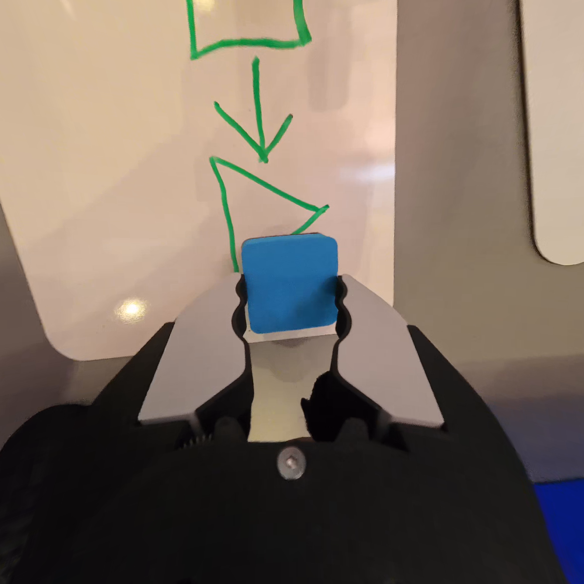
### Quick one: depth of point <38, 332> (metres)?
0.157 metres

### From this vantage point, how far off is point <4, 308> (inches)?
6.0 inches

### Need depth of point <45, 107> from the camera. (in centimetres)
13.0 centimetres

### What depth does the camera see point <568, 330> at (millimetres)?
188 millimetres

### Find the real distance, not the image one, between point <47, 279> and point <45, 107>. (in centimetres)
9.4 centimetres

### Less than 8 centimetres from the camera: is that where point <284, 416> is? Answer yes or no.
No

